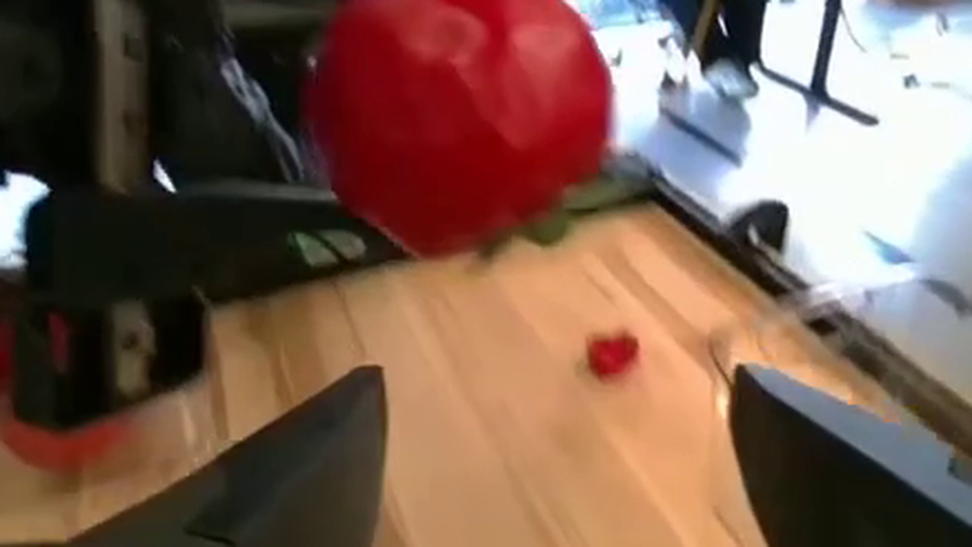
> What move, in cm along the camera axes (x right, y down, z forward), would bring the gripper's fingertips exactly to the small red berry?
(6.3, 3.3, 38.4)
